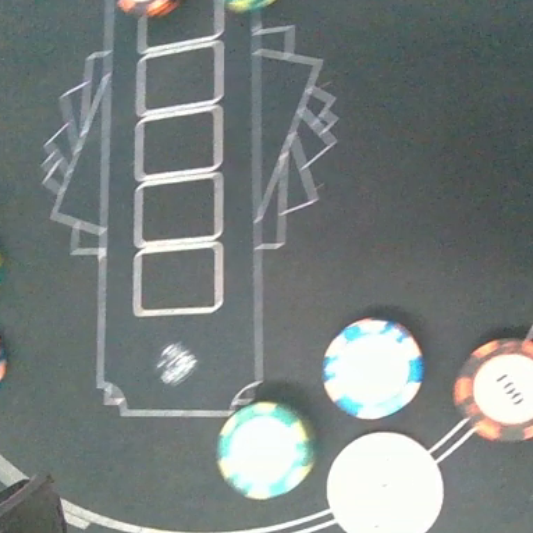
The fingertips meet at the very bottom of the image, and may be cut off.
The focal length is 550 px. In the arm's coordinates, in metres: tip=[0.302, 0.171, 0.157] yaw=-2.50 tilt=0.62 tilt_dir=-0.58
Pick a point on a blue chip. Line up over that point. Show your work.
Blue chip: pixel (373, 369)
Where the gripper would land: (389, 434)
Gap right in the image ≈ -0.005 m
Gap up in the image ≈ 0.028 m
Image right, in the arm's axes = (cos(yaw), sin(yaw)) = (cos(-2.50), sin(-2.50)) = (-0.801, -0.598)
Image up, in the arm's axes = (-sin(yaw), cos(yaw)) = (0.598, -0.801)
Move = gap right × image right + gap up × image up = -0.005 × (-0.801, -0.598) + 0.028 × (0.598, -0.801) = (0.021, -0.019) m
Goal = tip + move = (0.302, 0.171) + (0.021, -0.019) = (0.323, 0.152) m
Distance to move = √(0.021² + (-0.019)²) = 0.028 m
Lined up to begin with (within 0.02 m)? 0.028 ≥ 0.02, so no
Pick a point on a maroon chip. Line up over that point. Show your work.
Maroon chip: pixel (508, 388)
Where the gripper would land: (389, 434)
Gap right in the image ≈ 0.049 m
Gap up in the image ≈ 0.020 m
Image right, in the arm's axes = (cos(yaw), sin(yaw)) = (cos(-2.50), sin(-2.50)) = (-0.801, -0.598)
Image up, in the arm's axes = (-sin(yaw), cos(yaw)) = (0.598, -0.801)
Move = gap right × image right + gap up × image up = 0.049 × (-0.801, -0.598) + 0.020 × (0.598, -0.801) = (-0.027, -0.045) m
Goal = tip + move = (0.302, 0.171) + (-0.027, -0.045) = (0.275, 0.126) m
Distance to move = √((-0.027)² + (-0.045)²) = 0.052 m
Lined up to begin with (within 0.02 m)? 0.052 ≥ 0.02, so no
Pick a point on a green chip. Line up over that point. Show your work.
Green chip: pixel (265, 450)
Where the gripper would land: (389, 434)
Gap right in the image ≈ -0.052 m
Gap up in the image ≈ -0.006 m
Image right, in the arm's axes = (cos(yaw), sin(yaw)) = (cos(-2.50), sin(-2.50)) = (-0.801, -0.598)
Image up, in the arm's axes = (-sin(yaw), cos(yaw)) = (0.598, -0.801)
Move = gap right × image right + gap up × image up = -0.052 × (-0.801, -0.598) + (-0.006) × (0.598, -0.801) = (0.038, 0.036) m
Goal = tip + move = (0.302, 0.171) + (0.038, 0.036) = (0.340, 0.207) m
Distance to move = √(0.038² + 0.036²) = 0.052 m
Lined up to begin with (within 0.02 m)? 0.052 ≥ 0.02, so no
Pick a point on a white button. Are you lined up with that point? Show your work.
White button: pixel (384, 490)
Where the gripper would land: (389, 434)
Gap right in the image ≈ -0.002 m
Gap up in the image ≈ -0.023 m
Image right, in the arm's axes = (cos(yaw), sin(yaw)) = (cos(-2.50), sin(-2.50)) = (-0.801, -0.598)
Image up, in the arm's axes = (-sin(yaw), cos(yaw)) = (0.598, -0.801)
Move = gap right × image right + gap up × image up = -0.002 × (-0.801, -0.598) + (-0.023) × (0.598, -0.801) = (-0.012, 0.020) m
Goal = tip + move = (0.302, 0.171) + (-0.012, 0.020) = (0.290, 0.191) m
Distance to move = √((-0.012)² + 0.020²) = 0.023 m
Lined up (within 0.02 m)? 0.023 ≥ 0.02, so no
